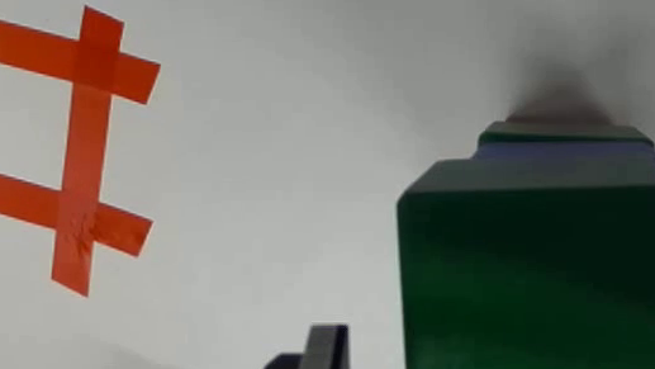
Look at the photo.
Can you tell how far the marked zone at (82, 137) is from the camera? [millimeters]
392 mm
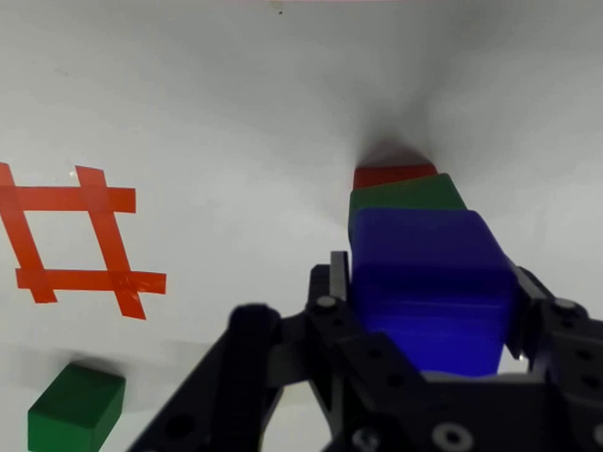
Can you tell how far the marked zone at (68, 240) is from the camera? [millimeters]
321 mm
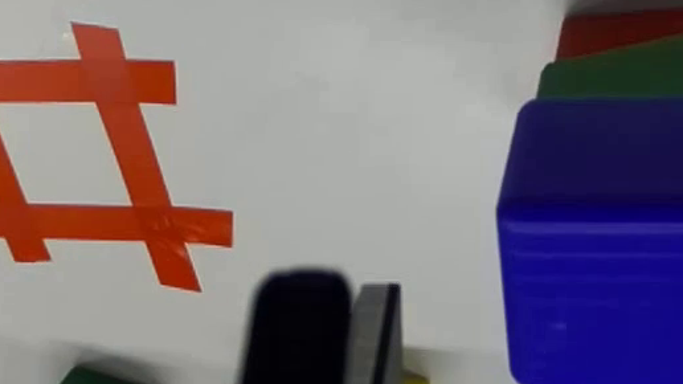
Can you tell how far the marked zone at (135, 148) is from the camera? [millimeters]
380 mm
